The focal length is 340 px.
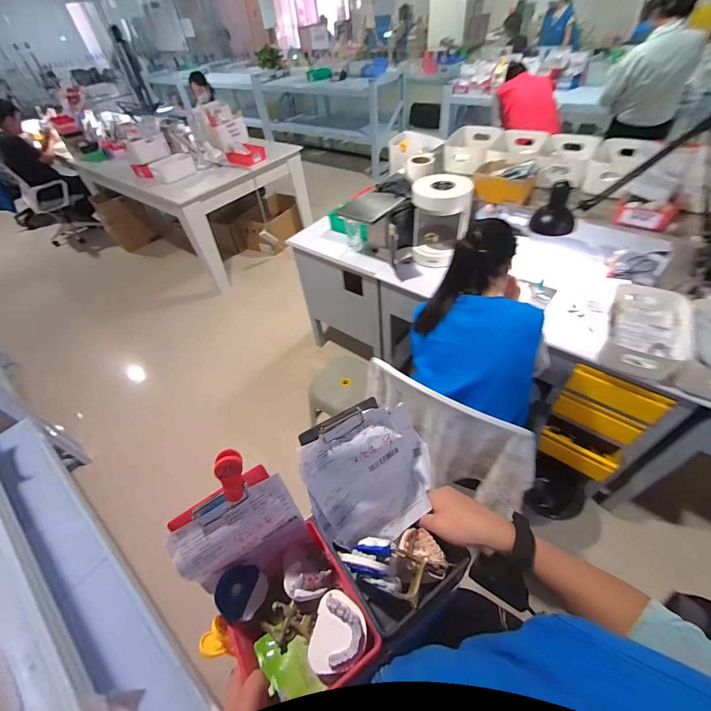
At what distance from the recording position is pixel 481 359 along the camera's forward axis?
1.063m

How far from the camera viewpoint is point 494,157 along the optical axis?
5.067 feet

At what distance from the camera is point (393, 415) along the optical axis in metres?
0.488

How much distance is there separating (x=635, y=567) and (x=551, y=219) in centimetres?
159.7

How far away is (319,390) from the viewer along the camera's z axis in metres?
1.626

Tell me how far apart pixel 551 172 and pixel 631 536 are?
171.3 cm

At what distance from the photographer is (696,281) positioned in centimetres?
122.0

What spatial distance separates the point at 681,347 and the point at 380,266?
3.724ft

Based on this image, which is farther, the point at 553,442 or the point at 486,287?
the point at 553,442

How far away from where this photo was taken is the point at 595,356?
1147 millimetres

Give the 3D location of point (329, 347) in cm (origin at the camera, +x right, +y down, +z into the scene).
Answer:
(-19.0, -6.2, 248.0)

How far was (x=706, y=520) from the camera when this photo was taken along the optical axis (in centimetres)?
159.3

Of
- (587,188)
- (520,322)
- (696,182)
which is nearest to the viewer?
(520,322)

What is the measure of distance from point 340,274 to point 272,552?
4.850 ft

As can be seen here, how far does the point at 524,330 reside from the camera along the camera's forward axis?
1018mm

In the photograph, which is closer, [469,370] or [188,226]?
[469,370]

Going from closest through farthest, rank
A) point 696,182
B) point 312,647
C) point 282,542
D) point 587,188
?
point 312,647
point 282,542
point 696,182
point 587,188

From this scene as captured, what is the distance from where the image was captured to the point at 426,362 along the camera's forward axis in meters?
1.160

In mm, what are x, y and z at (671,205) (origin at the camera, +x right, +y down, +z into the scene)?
(1092, -517, 1159)

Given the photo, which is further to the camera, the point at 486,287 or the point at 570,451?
the point at 570,451

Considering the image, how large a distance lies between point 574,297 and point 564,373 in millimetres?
312

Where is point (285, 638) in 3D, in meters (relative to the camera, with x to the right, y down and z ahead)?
(-0.091, 0.367, 0.434)

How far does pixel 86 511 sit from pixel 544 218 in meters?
2.272
